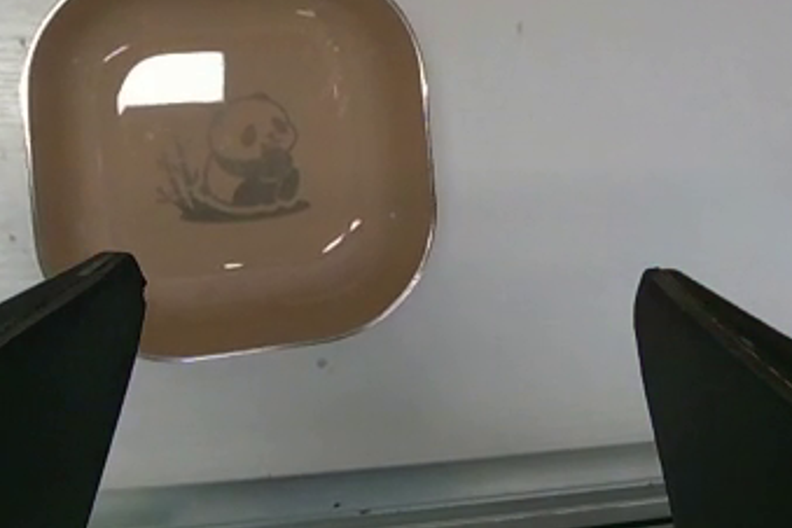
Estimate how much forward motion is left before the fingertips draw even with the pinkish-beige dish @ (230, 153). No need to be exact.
15 centimetres
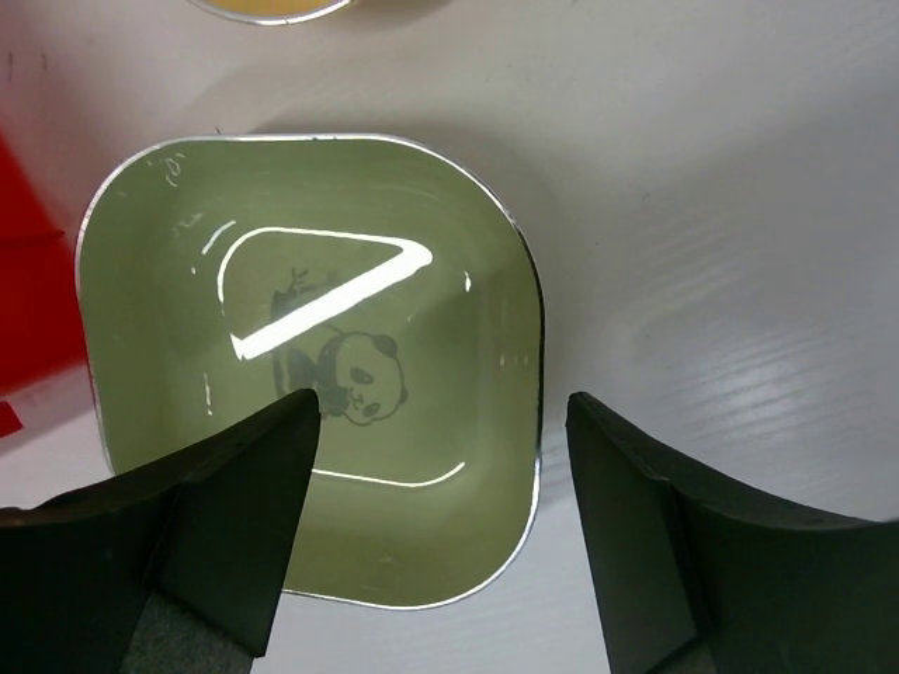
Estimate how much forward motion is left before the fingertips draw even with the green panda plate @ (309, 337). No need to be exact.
4 centimetres
